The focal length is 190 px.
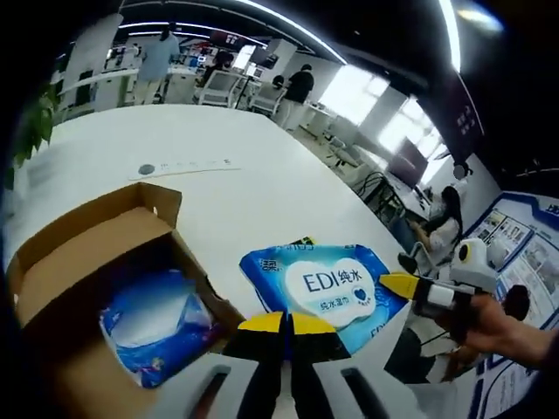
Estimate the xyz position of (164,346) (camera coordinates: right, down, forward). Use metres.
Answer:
(-0.112, 0.108, 0.113)

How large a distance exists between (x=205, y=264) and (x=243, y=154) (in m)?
0.379

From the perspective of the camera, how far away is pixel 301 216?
1.423 feet

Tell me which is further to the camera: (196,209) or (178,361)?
(196,209)

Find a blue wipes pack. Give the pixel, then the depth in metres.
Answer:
[325, 281], 0.151 metres

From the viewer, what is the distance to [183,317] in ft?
0.474

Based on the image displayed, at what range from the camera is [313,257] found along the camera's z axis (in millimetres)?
165

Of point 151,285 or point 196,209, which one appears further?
point 196,209

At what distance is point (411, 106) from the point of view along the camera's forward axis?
2757mm

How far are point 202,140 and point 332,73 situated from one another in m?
4.969

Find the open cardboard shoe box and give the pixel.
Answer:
[87,253]

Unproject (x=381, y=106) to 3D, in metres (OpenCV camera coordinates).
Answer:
(2.139, -2.766, 3.147)

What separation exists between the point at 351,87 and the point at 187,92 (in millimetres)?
3659

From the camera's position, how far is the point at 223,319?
6.31 inches

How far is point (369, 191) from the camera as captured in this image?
1013mm

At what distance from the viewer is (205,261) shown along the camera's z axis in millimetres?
250

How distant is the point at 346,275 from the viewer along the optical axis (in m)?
0.168

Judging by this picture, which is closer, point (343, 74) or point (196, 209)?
point (196, 209)

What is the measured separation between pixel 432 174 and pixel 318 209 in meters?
4.028
